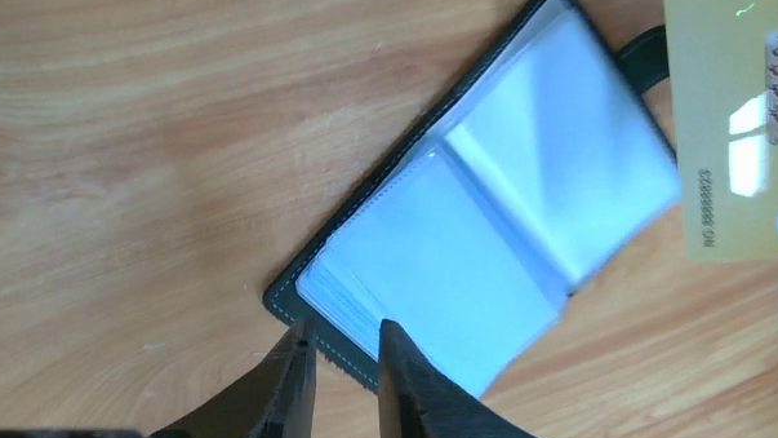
fingertips → the card holder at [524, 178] - 101 mm
the thin tan credit card side relative to gripper (left/right) - Right
